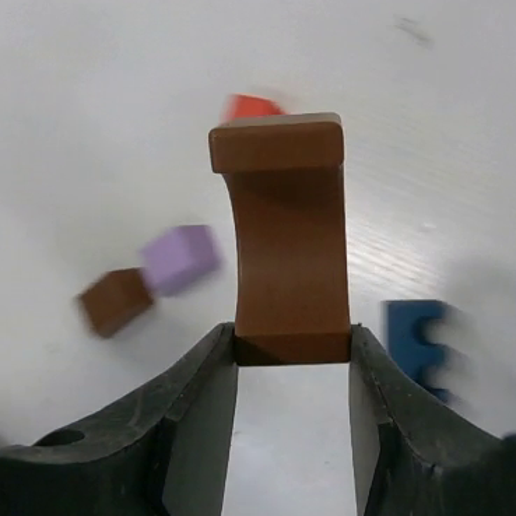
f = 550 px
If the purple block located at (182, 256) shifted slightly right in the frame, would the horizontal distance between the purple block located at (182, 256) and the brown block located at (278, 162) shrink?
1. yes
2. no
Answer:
1.
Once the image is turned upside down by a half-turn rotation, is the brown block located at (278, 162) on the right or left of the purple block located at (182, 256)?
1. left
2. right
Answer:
1.
